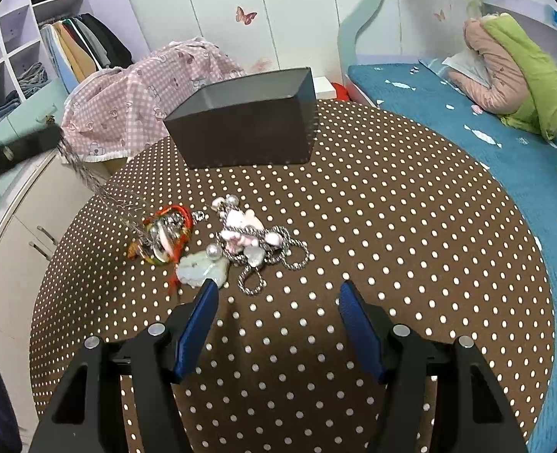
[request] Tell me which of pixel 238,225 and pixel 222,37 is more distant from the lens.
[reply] Pixel 222,37
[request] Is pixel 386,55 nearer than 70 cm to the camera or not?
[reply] No
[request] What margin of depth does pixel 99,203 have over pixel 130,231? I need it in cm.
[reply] About 6.0 cm
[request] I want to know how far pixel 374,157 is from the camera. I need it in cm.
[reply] About 20.0 cm
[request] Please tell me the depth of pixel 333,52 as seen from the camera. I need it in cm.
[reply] About 110.9 cm
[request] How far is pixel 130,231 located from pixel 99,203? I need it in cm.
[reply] About 12.9 cm
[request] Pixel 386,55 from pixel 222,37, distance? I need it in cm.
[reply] About 99.9 cm
